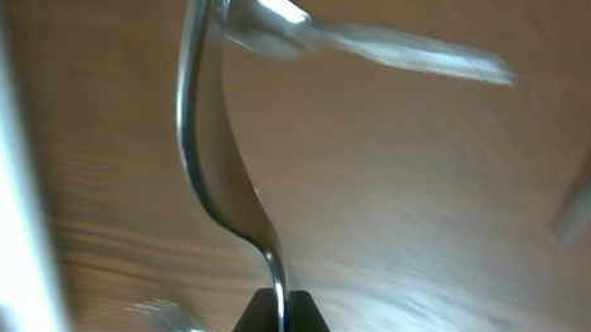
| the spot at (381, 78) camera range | 0.205 m |
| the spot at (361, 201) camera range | 0.222 m |
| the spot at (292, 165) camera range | 0.216 m |
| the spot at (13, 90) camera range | 0.204 m |
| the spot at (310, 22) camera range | 0.198 m |
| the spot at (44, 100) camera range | 0.206 m |
